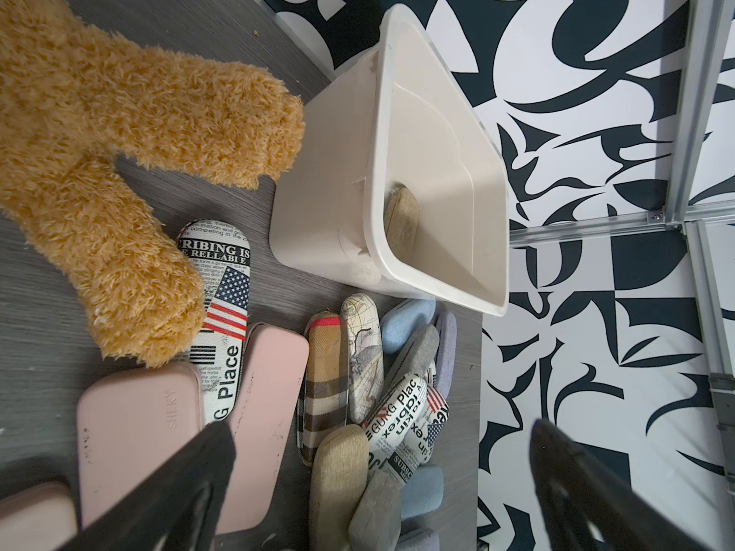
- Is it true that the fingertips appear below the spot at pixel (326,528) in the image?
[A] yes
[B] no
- B
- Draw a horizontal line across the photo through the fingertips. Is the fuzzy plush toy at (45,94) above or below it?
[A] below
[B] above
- B
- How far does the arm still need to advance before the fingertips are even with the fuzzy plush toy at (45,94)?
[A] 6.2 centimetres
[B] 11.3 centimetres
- B
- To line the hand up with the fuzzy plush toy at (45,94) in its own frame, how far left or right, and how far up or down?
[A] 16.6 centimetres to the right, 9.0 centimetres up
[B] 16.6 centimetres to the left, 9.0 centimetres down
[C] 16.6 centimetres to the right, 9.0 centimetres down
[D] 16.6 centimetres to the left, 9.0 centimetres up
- D
